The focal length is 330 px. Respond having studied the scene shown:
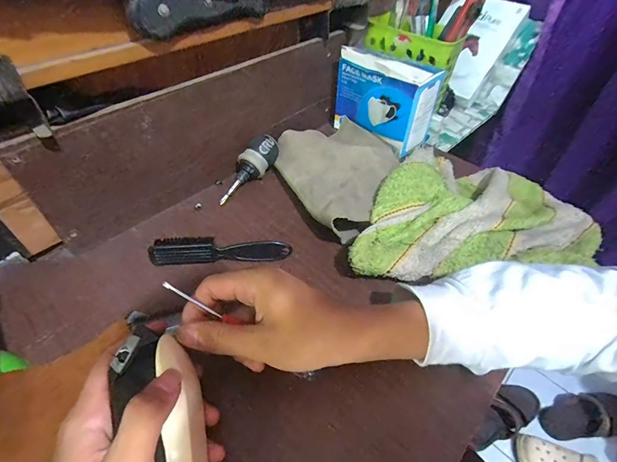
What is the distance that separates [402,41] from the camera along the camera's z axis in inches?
19.00

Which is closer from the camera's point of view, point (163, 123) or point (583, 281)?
point (583, 281)

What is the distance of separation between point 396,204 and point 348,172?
0.250 ft

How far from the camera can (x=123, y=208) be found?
36.3 centimetres

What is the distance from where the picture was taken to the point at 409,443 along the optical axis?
237 mm

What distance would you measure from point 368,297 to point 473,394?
112mm

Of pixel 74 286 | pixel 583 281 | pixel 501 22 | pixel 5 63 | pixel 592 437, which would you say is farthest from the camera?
pixel 592 437

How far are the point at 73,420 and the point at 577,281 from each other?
348 mm

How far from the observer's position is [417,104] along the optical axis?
1.386 ft

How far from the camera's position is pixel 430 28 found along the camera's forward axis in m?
0.491

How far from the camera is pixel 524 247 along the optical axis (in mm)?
340

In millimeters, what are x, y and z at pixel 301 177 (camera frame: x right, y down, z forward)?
(-9, -64, 398)

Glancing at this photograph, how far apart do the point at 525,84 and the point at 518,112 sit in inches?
2.45

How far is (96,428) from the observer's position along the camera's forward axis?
0.179m

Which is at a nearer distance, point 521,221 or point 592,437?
point 521,221

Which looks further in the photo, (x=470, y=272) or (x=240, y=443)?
(x=470, y=272)

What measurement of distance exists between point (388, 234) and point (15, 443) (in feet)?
1.084

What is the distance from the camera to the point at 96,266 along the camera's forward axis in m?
0.346

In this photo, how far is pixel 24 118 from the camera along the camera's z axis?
0.924ft

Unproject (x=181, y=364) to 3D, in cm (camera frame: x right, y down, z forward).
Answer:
(-8.1, 8.6, 21.3)

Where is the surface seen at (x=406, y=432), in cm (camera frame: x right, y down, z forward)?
(7.1, 14.7, 24.2)

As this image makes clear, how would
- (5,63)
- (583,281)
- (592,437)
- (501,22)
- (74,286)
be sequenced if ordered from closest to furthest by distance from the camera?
(5,63)
(583,281)
(74,286)
(501,22)
(592,437)

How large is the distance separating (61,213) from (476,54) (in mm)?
722
